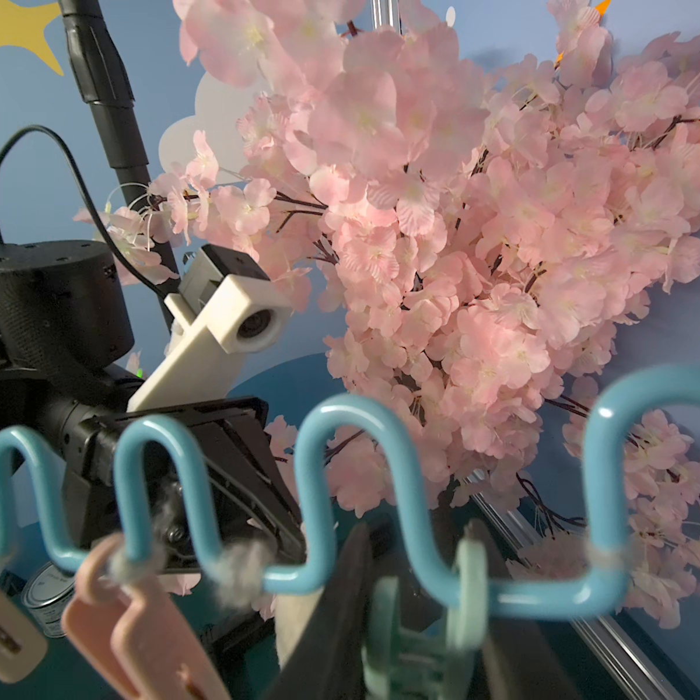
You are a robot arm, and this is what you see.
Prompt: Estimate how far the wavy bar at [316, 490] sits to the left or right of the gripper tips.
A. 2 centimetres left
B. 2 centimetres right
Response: A.

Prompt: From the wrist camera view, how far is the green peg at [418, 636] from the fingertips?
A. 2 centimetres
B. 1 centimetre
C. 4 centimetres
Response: A.

